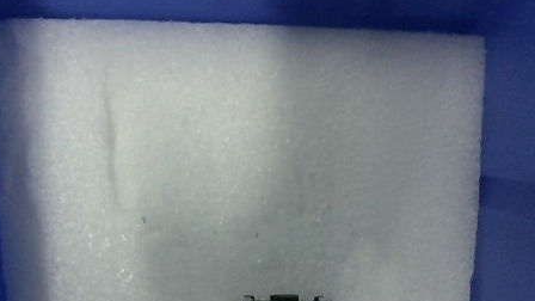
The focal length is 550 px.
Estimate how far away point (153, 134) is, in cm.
19.8
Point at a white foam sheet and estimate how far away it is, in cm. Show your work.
Position in the image: (191, 167)
Endpoints: (2, 245), (472, 260)
Apparent size = sqrt((472 - 2)^2 + (260 - 245)^2) = 470 px
True size ≈ 17.6 cm
Distance from the camera = focal length * true size / apparent size = 550 * 17.6 / 470 = 20.6 cm
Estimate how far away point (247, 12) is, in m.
0.197
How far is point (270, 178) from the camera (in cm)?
20.5
